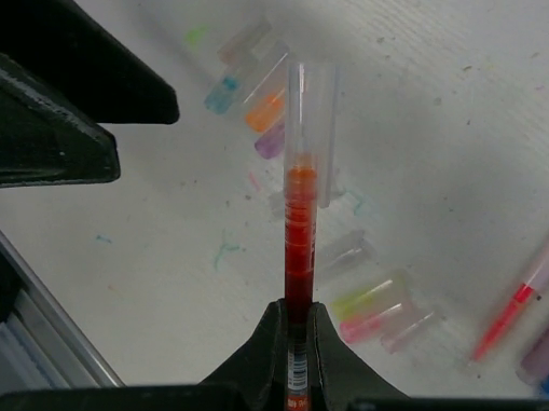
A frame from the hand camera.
1. Could you figure out which of the point at (213,361) and the red-orange pen near (294,245) is farther away?
the point at (213,361)
2. How far does the point at (318,317) lie from the point of view of this shot in millimetres? Roughly is fine.
116 mm
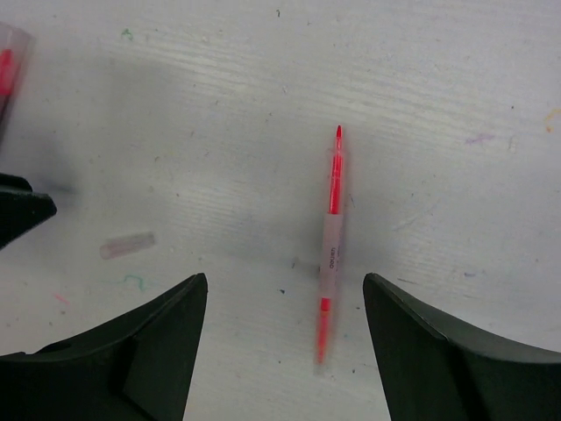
3. Could you figure out which of the cap near (127,245) and the uncapped red pen near (332,250) is farther away?
the cap
4. How far does the point at (389,269) lie from the point of view of this shot in millimetres? Roughly is fine.
192 mm
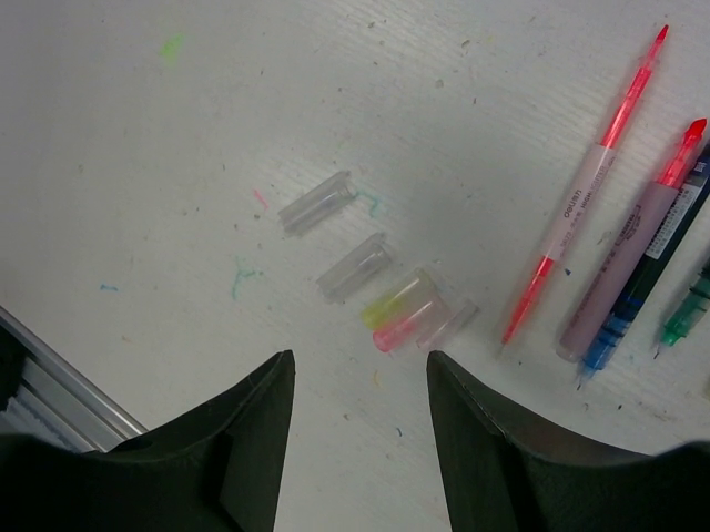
5. How far does the pink pen near (588,183) lie from the point of view of this shot in millimetres? Roughly is fine.
178 mm
